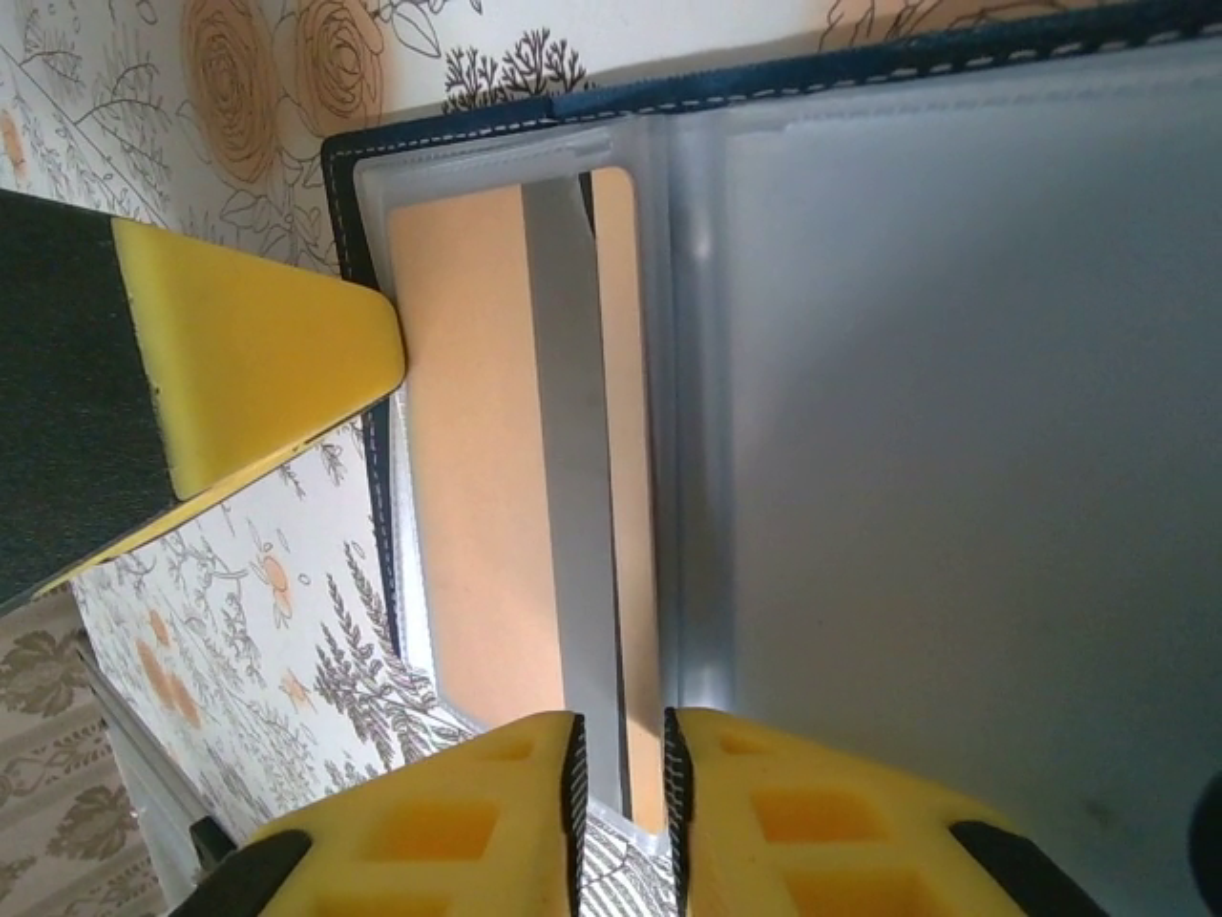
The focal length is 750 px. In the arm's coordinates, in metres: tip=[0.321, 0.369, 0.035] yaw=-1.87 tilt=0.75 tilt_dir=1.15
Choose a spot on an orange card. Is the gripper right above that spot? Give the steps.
Orange card: at (468, 459)
Spot straight below the gripper: (647, 725)
Error right in the image ≈ -0.036 m
Error up in the image ≈ 0.028 m
Image right, in the arm's axes = (cos(yaw), sin(yaw)) = (cos(-1.87), sin(-1.87)) = (-0.295, -0.956)
Image up, in the arm's axes = (-sin(yaw), cos(yaw)) = (0.956, -0.295)
Move = error right × image right + error up × image up = -0.036 × (-0.295, -0.956) + 0.028 × (0.956, -0.295) = (0.037, 0.026) m
Goal = tip + move = (0.321, 0.369) + (0.037, 0.026) = (0.358, 0.395) m
Distance to move = √(0.037² + 0.026²) = 0.045 m
Lined up (within 0.02 m)? 0.045 ≥ 0.02, so no
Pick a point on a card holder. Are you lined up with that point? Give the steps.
Card holder: at (917, 383)
Spot straight below the gripper: (647, 725)
Error right in the image ≈ 0.024 m
Error up in the image ≈ 0.046 m
Image right, in the arm's axes = (cos(yaw), sin(yaw)) = (cos(-1.87), sin(-1.87)) = (-0.295, -0.956)
Image up, in the arm's axes = (-sin(yaw), cos(yaw)) = (0.956, -0.295)
Move = error right × image right + error up × image up = 0.024 × (-0.295, -0.956) + 0.046 × (0.956, -0.295) = (0.037, -0.037) m
Goal = tip + move = (0.321, 0.369) + (0.037, -0.037) = (0.358, 0.332) m
Distance to move = √(0.037² + (-0.037)²) = 0.052 m
Lined up (within 0.02 m)? 0.052 ≥ 0.02, so no
